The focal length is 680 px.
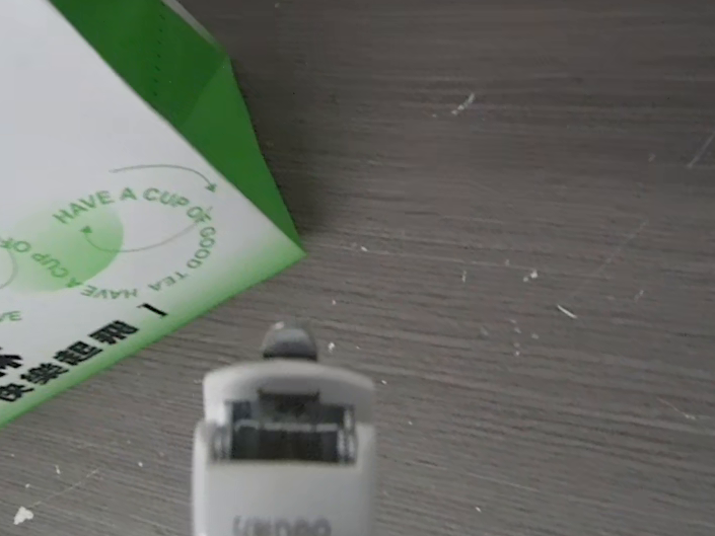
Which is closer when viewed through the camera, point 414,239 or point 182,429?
point 414,239

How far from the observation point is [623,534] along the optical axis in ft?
0.848

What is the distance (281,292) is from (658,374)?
0.151m

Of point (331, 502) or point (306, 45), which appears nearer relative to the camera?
point (331, 502)

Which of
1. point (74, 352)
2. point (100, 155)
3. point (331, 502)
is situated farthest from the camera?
point (74, 352)

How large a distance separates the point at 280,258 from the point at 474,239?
0.079 metres

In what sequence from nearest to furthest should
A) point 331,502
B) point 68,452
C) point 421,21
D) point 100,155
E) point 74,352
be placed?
1. point 331,502
2. point 100,155
3. point 74,352
4. point 421,21
5. point 68,452

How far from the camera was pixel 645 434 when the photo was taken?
0.259 m

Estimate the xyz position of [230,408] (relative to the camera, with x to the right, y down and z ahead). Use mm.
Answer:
(-15, 15, 80)

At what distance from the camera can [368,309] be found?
29.0 cm

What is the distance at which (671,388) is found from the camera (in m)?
0.258

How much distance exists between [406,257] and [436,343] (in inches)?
1.37

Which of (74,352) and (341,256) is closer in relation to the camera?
(74,352)

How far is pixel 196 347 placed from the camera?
311 millimetres

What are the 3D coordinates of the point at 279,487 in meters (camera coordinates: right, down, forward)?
(-0.009, 0.023, 0.080)

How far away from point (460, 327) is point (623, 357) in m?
0.059

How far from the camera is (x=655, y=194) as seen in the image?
0.264 metres

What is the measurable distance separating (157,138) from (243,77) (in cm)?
13.9

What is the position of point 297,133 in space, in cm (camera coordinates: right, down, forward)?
(-2.9, -5.8, 30.6)

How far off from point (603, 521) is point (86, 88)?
221 millimetres

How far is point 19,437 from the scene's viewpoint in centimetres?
33.4

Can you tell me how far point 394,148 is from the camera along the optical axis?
0.293 metres

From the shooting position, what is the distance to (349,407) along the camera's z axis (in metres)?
0.081
